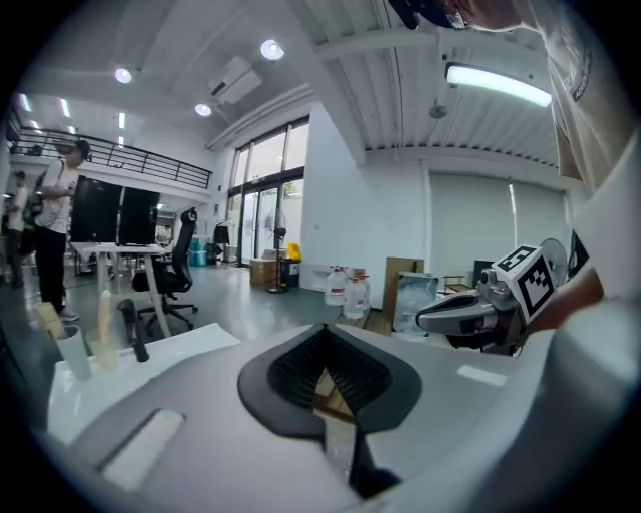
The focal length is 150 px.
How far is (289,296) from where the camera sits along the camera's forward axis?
2.351 m

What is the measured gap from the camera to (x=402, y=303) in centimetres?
176.6

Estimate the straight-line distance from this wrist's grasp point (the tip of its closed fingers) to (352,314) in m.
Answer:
1.894

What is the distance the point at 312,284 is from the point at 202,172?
6.126 metres

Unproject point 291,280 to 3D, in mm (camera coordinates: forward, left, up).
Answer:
(2839, 607, -527)

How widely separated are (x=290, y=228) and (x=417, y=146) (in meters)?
3.068

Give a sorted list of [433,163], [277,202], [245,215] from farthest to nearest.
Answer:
[245,215]
[277,202]
[433,163]

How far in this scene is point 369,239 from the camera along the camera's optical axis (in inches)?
98.02

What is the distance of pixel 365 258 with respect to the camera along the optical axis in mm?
2520

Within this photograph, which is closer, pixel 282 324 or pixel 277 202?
pixel 282 324

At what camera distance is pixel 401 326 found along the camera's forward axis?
1.760m

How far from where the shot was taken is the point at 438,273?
2.081 metres

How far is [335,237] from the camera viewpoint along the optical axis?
275.1cm

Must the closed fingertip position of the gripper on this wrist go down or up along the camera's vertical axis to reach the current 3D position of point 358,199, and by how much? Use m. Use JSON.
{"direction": "up", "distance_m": 0.987}

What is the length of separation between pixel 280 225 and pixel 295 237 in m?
0.542

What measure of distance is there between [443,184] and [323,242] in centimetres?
237.7

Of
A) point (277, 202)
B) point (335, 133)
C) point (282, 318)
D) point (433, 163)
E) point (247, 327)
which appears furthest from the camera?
point (277, 202)

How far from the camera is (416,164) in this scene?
2.112 meters

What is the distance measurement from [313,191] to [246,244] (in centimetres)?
271.6

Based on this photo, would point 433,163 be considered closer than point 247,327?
No

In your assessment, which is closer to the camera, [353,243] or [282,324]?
[282,324]

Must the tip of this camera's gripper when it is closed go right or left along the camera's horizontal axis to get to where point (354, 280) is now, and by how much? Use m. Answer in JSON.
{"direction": "right", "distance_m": 0.382}

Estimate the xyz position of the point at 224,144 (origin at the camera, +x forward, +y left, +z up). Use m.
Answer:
(4.481, 3.802, 4.160)

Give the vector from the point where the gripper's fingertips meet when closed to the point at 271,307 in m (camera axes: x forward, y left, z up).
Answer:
(1.731, 0.677, -0.654)

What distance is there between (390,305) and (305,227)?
2099 mm

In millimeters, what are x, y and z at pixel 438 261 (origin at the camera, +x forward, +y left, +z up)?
(2085, -1830, -135)

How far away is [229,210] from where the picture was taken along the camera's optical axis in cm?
467.9
